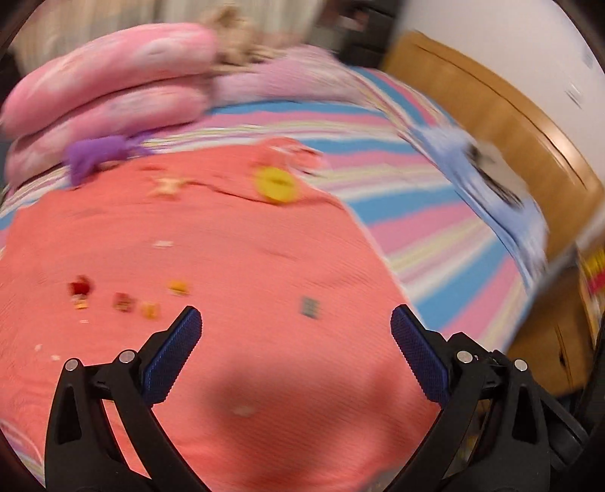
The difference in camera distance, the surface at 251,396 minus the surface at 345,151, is -36.3 cm.
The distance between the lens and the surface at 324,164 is 52.8 cm.
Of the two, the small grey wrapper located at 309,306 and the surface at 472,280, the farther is the surface at 472,280.
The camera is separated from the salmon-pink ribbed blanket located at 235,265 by 33.1 cm.
